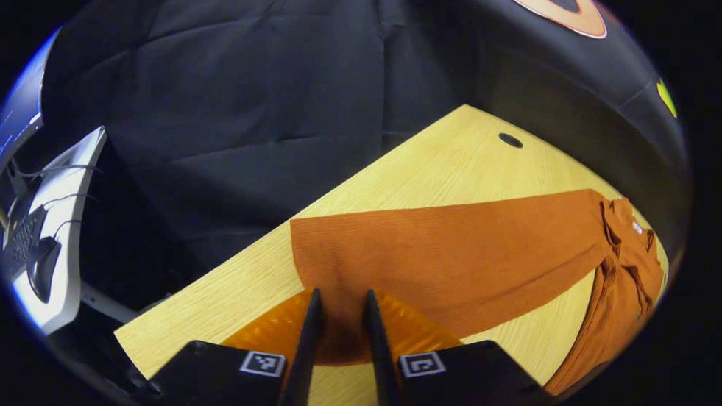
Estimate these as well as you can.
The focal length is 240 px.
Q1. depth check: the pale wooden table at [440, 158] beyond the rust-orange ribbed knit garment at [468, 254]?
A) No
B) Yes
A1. B

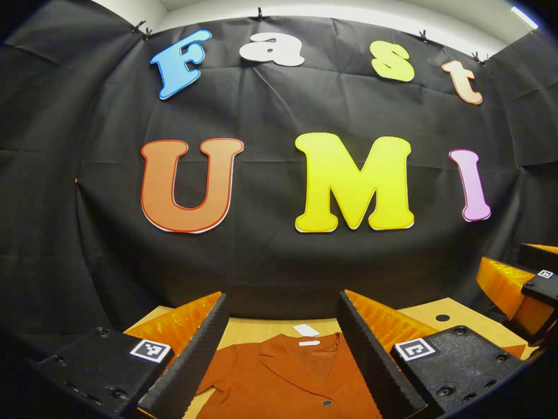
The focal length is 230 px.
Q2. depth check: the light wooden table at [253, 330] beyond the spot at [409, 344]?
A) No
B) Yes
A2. B

